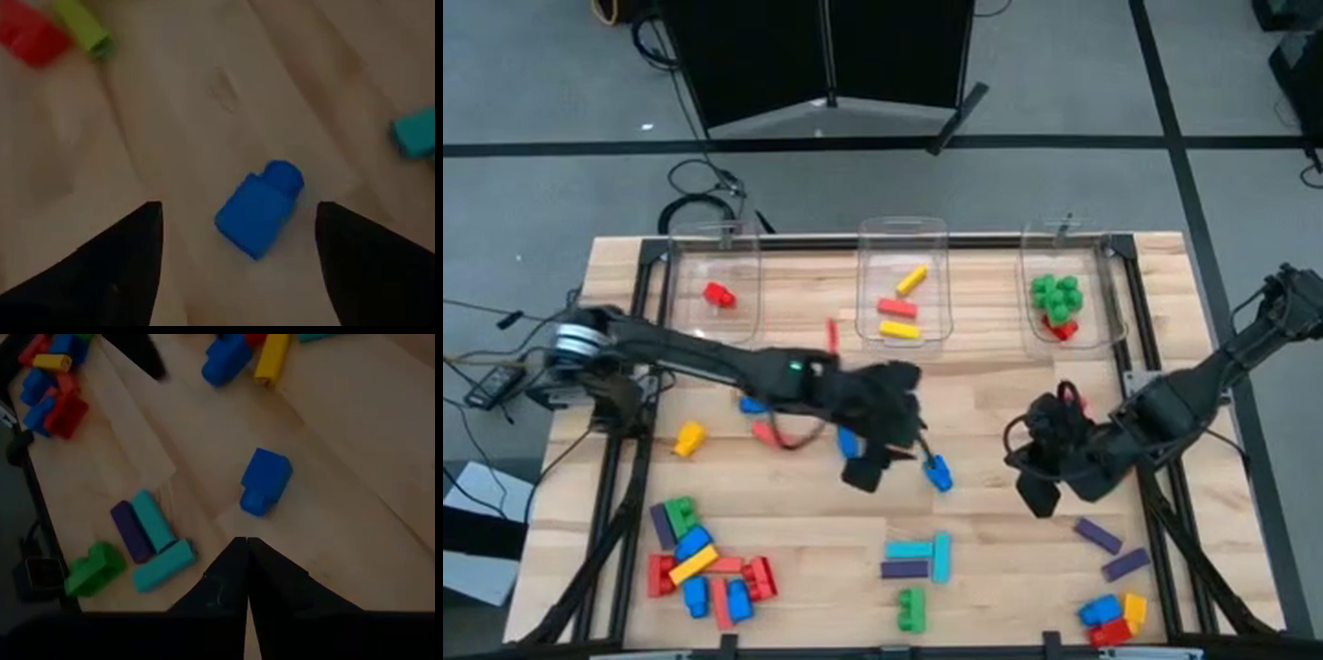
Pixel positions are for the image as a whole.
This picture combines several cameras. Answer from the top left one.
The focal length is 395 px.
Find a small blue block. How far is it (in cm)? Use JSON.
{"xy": [258, 209], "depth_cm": 23.4}
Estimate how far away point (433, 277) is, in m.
0.065
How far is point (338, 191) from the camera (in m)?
0.255
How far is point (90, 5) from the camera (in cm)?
36.1
